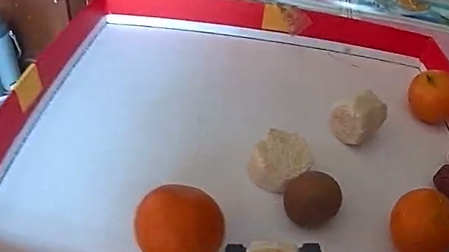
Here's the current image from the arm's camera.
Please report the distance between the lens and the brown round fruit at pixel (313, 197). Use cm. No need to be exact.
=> about 17 cm
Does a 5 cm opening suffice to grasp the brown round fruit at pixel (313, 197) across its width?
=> yes
